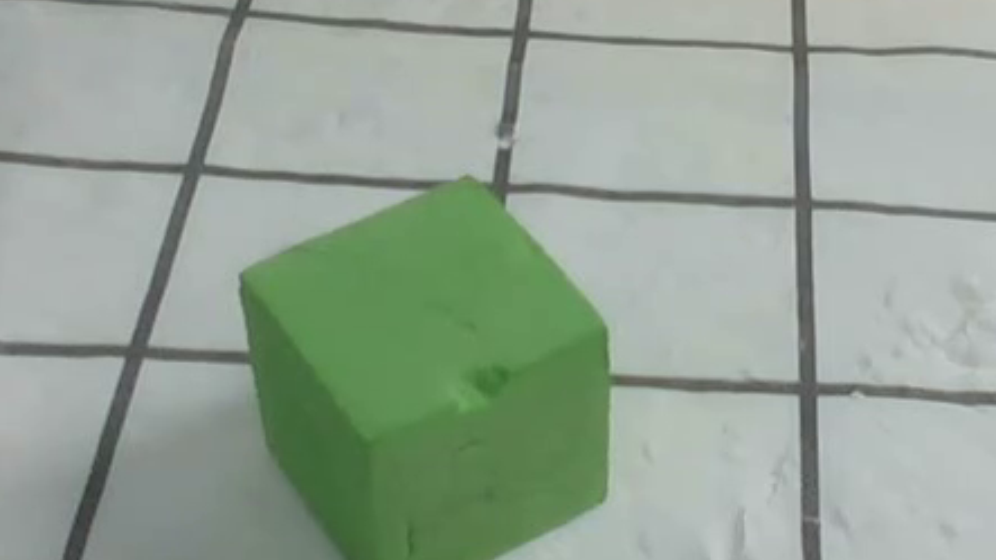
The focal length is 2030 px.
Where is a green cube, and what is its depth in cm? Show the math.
Pixel: (417, 318)
Endpoints: (355, 222), (516, 544)
Size in the image = sqrt((516 - 355)^2 + (544 - 222)^2) = 360 px
Actual size ≈ 4.6 cm
Depth = focal length * actual size / size in the image = 2030 * 4.6 / 360 = 25.9 cm
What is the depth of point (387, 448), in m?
0.239
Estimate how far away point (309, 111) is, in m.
0.333
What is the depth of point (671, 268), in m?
0.309
